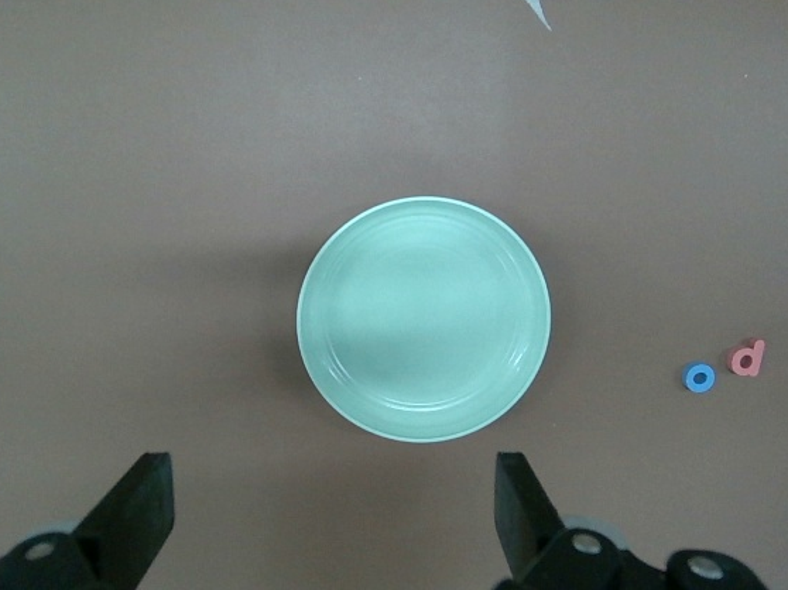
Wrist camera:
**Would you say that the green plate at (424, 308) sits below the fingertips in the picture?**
No.

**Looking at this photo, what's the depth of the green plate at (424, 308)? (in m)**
Approximately 0.447 meters.

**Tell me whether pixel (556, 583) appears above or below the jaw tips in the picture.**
In the picture, pixel (556, 583) is below the jaw tips.

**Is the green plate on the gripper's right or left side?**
I'd say right.

